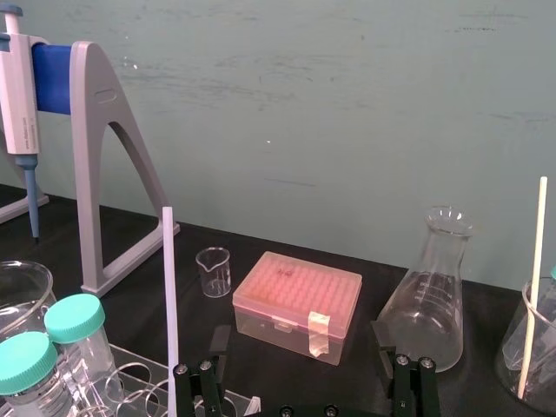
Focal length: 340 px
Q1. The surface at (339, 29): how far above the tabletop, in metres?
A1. About 0.271 m

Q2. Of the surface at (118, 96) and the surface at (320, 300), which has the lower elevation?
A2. The surface at (320, 300)

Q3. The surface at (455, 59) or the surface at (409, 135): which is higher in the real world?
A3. The surface at (455, 59)

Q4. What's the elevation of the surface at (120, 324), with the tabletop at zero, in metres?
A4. About 0.000 m

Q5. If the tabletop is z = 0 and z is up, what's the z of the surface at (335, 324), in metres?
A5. About 0.051 m

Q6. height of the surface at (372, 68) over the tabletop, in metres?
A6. About 0.212 m

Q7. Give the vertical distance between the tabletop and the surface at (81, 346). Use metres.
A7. About 0.107 m

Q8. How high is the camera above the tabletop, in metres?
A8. About 0.300 m

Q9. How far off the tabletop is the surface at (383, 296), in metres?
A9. About 0.000 m

